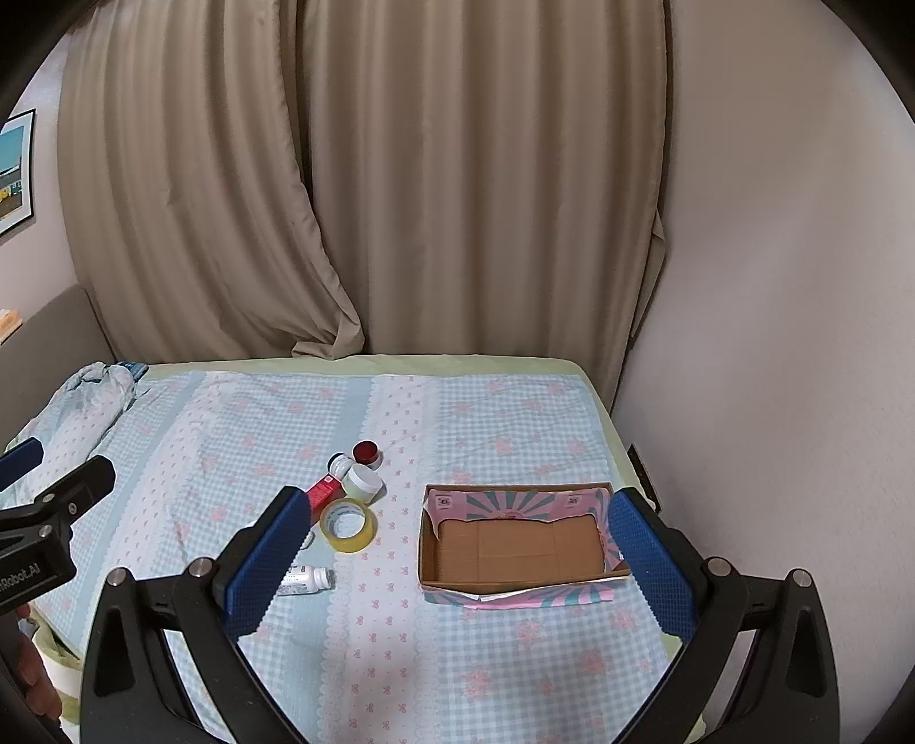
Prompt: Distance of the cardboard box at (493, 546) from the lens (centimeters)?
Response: Roughly 56.0 cm

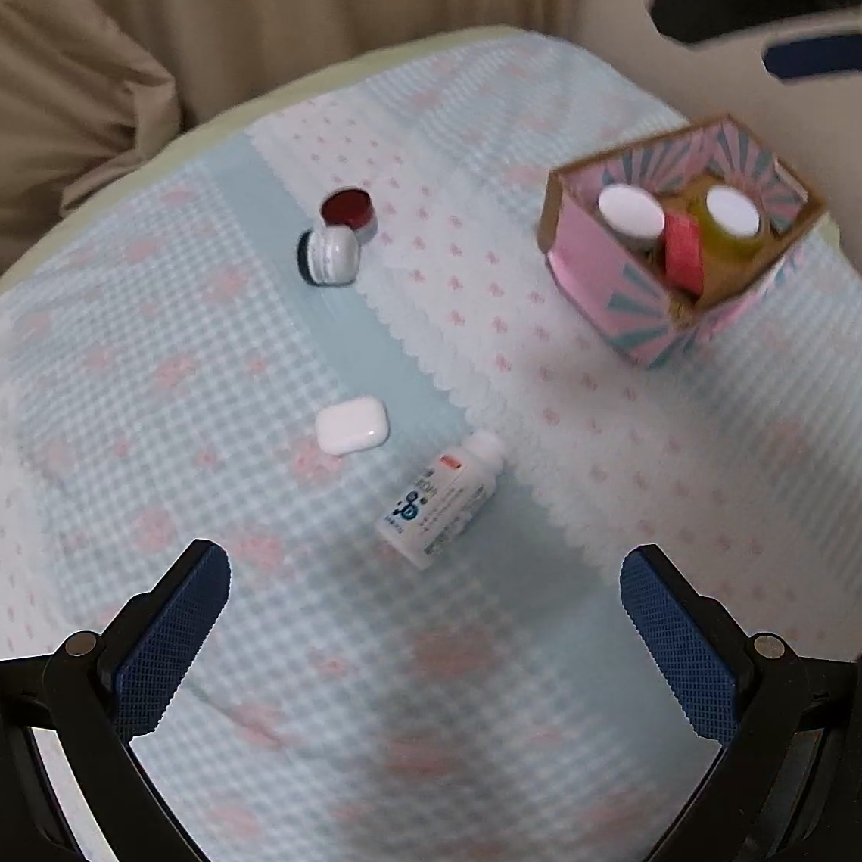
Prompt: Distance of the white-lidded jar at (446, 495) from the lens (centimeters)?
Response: Roughly 35.2 cm

